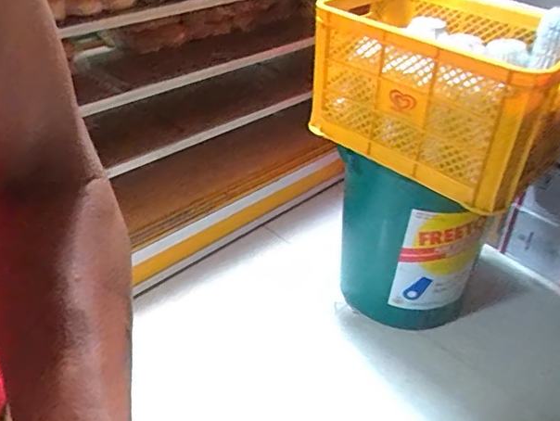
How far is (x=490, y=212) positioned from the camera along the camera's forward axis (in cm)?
100.4

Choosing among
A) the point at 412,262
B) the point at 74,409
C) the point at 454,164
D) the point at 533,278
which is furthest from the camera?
the point at 533,278

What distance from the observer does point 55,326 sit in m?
0.277

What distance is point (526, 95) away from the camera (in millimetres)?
844

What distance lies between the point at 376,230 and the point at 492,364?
0.480m

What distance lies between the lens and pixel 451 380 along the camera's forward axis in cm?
132.1

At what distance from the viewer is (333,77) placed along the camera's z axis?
111.7 centimetres

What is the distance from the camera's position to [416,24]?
1.276 m

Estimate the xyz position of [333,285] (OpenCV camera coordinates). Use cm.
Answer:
(15.4, 21.5, 152.1)

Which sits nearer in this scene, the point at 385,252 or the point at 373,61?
the point at 373,61

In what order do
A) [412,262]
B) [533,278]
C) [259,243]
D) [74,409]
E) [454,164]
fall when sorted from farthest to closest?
[259,243] → [533,278] → [412,262] → [454,164] → [74,409]

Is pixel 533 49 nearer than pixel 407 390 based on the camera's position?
Yes

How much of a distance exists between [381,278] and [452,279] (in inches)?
13.17

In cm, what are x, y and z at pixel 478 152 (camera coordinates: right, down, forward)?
(35.5, -10.3, 92.8)

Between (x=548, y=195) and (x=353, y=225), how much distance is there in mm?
570

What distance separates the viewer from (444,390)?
129.3 cm

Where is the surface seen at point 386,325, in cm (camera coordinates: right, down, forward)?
(28.7, 31.0, 142.6)

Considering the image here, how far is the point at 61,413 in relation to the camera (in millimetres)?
258

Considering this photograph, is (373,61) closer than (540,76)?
No

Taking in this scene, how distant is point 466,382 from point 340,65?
2.760 ft

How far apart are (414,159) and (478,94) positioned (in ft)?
0.628

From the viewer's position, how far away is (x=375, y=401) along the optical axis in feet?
4.203

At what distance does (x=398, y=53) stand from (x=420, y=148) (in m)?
0.191
